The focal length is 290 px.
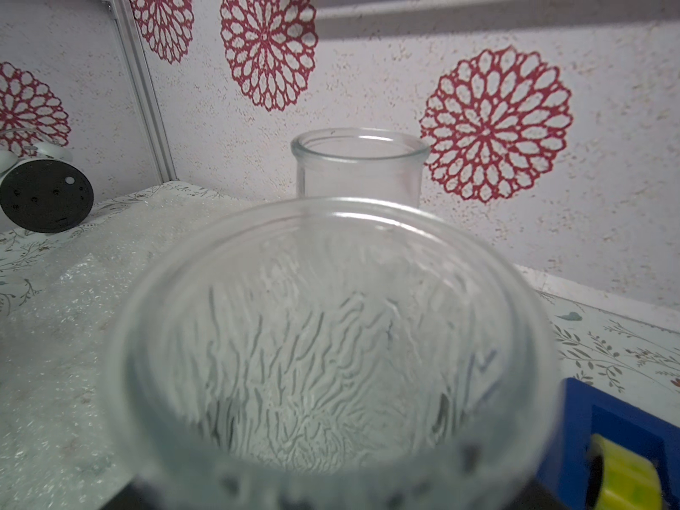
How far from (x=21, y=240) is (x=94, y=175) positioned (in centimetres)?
23.0

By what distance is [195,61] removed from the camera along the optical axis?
561 mm

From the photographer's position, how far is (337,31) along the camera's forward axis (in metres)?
0.402

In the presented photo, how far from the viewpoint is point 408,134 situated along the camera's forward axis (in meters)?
0.414

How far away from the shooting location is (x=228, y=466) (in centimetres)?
7.2

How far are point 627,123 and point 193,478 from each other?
17.30 inches

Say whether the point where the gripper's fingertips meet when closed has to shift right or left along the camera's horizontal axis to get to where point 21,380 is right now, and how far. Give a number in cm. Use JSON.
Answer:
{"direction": "left", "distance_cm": 29.3}

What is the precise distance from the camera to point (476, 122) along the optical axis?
365 mm

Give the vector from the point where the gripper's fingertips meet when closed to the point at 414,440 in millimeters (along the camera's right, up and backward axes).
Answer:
(33, -26, -30)

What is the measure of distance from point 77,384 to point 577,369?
0.463m

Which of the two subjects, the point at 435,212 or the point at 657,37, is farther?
the point at 435,212

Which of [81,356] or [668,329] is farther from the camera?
[668,329]

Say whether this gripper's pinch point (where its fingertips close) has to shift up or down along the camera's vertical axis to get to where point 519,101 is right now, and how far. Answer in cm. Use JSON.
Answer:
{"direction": "up", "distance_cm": 21.7}

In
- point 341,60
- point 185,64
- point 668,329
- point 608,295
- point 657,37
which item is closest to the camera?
point 657,37

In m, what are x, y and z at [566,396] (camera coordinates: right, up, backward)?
(0.140, -0.081, -0.179)

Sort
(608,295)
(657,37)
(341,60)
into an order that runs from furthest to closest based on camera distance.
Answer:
(341,60), (608,295), (657,37)

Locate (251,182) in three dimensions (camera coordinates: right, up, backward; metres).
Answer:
(-0.195, 0.150, -0.622)

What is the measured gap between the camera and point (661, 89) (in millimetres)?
276

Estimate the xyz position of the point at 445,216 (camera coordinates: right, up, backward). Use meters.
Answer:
(0.160, 0.055, -0.436)

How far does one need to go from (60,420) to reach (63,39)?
68.3cm

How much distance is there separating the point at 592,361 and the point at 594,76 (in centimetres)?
26.9

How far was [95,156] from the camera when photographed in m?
0.633

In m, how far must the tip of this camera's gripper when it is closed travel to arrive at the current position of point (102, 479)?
0.216

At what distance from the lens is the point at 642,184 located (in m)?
0.310

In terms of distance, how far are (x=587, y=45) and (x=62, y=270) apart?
2.268 ft

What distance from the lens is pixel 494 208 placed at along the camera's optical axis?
39.6 cm

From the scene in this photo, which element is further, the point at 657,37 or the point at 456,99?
the point at 456,99
